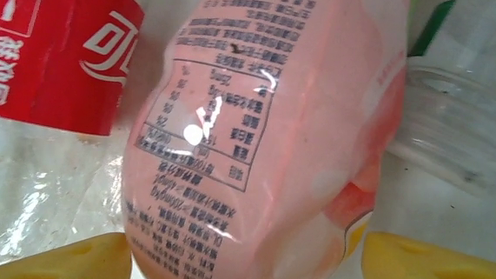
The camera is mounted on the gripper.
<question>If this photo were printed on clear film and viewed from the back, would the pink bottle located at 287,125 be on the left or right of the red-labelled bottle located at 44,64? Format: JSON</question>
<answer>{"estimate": "left"}</answer>
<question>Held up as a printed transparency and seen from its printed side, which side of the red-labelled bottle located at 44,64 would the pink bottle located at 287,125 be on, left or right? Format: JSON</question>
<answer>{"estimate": "right"}</answer>
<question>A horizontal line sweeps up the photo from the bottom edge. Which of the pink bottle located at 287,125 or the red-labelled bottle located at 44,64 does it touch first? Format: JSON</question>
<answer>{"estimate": "the pink bottle"}</answer>
